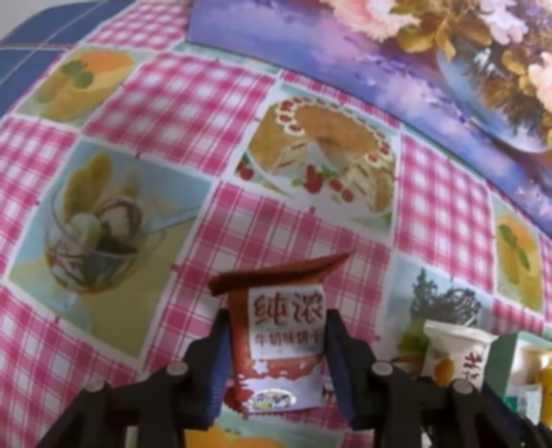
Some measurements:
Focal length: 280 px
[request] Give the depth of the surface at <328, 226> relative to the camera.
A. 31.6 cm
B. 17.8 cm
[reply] B
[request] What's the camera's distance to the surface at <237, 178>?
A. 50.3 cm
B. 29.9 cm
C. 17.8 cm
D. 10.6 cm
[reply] C
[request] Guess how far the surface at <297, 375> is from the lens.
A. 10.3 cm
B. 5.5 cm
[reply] A
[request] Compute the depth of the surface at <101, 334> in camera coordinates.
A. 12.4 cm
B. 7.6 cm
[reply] A
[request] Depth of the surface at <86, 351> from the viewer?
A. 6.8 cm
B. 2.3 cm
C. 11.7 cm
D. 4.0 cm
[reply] C
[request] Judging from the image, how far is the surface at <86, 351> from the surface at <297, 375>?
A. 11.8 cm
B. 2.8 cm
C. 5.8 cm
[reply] A
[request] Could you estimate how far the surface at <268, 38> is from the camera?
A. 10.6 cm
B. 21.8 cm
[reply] B
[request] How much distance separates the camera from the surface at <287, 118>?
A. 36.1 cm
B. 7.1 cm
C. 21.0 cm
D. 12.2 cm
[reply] C
